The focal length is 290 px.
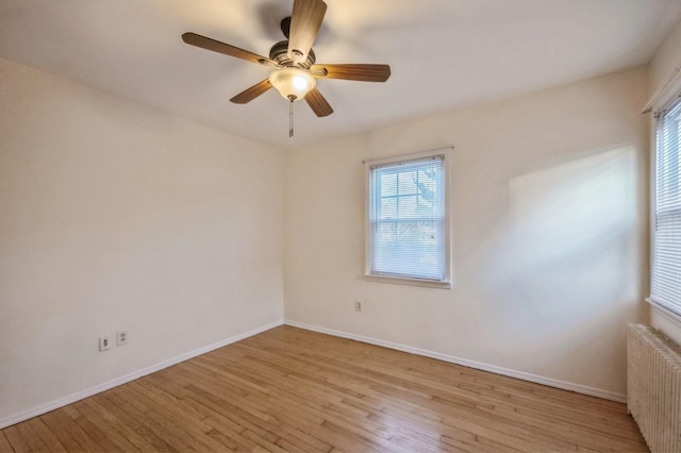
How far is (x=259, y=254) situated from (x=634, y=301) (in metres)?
3.63

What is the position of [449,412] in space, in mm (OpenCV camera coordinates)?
(774, 1317, 2064)

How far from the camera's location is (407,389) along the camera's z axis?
238 cm

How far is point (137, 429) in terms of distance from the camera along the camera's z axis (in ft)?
6.27

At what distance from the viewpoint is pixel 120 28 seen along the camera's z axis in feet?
5.61

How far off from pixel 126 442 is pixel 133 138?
2.34 m

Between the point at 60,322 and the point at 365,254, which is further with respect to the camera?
the point at 365,254

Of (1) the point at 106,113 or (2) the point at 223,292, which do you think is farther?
(2) the point at 223,292

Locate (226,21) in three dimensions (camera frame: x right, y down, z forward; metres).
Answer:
(-0.65, -1.16, 1.65)

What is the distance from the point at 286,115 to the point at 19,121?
197cm

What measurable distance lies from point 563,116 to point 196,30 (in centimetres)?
277

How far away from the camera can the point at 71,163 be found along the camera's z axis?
89.3 inches

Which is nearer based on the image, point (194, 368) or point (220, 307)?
point (194, 368)

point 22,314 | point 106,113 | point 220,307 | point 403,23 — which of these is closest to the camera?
point 403,23

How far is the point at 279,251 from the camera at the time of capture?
4.09 meters

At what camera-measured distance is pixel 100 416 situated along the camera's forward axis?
205 cm

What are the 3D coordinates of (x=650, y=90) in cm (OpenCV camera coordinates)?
(219, -96, 206)

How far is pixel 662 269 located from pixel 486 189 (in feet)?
4.13

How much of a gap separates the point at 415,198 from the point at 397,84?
46.6 inches

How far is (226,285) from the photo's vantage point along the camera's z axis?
3.39 m

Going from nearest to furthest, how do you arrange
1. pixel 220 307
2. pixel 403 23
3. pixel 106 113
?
1. pixel 403 23
2. pixel 106 113
3. pixel 220 307

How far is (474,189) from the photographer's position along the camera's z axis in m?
2.77

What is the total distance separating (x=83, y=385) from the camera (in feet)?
7.53
